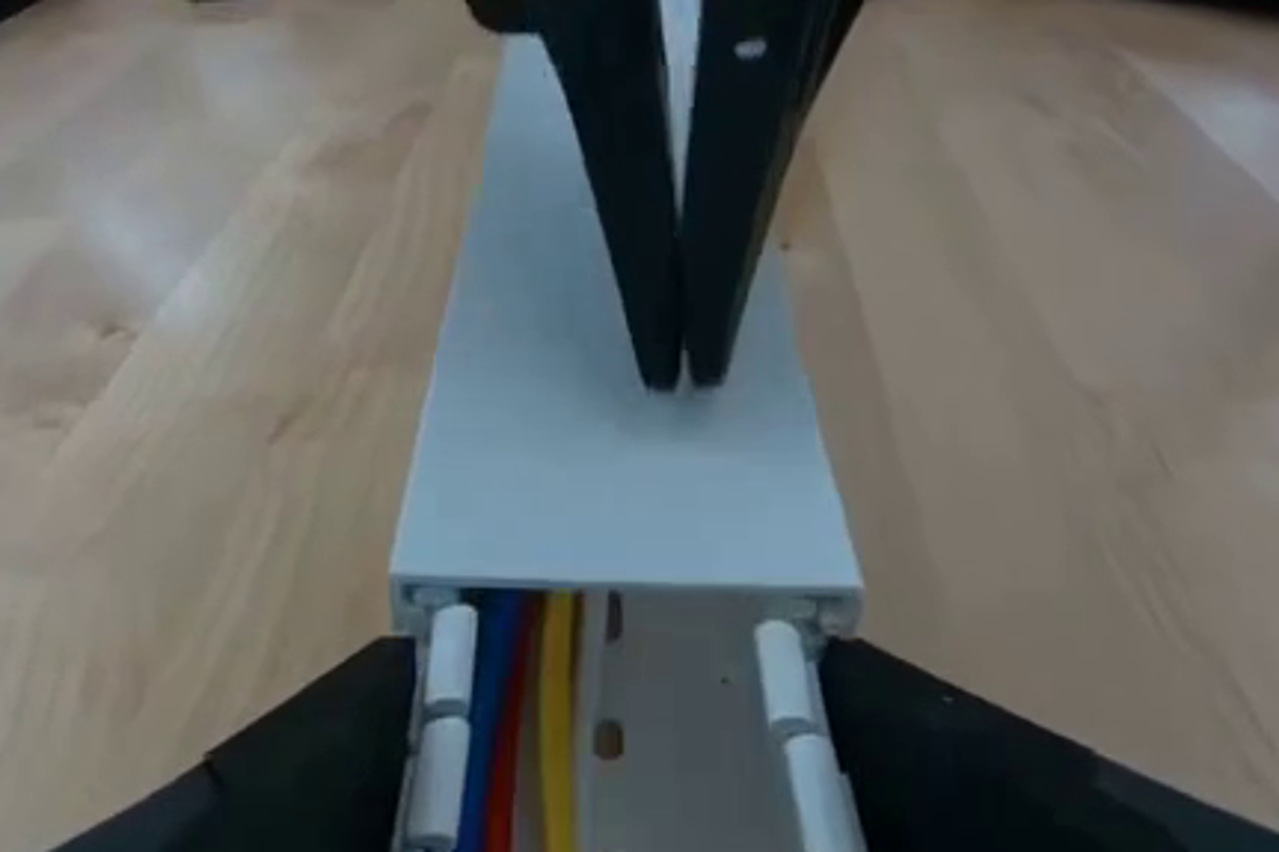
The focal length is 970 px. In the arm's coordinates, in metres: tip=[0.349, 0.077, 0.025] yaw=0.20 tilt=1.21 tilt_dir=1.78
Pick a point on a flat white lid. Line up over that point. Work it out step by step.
Flat white lid: pixel (621, 417)
Where the gripper would land: (625, 681)
Offset right in the image ≈ 0.000 m
Offset up in the image ≈ 0.027 m
Image right, in the arm's axes = (cos(yaw), sin(yaw)) = (cos(0.20), sin(0.20)) = (0.980, 0.199)
Image up, in the arm's axes = (-sin(yaw), cos(yaw)) = (-0.199, 0.980)
Move = offset right × image right + offset up × image up = 0.000 × (0.980, 0.199) + 0.027 × (-0.199, 0.980) = (-0.005, 0.026) m
Goal = tip + move = (0.349, 0.077) + (-0.005, 0.026) = (0.344, 0.103) m
Distance to move = √((-0.005)² + 0.026²) = 0.026 m
Lined up to begin with (within 0.02 m)? 0.026 ≥ 0.02, so no
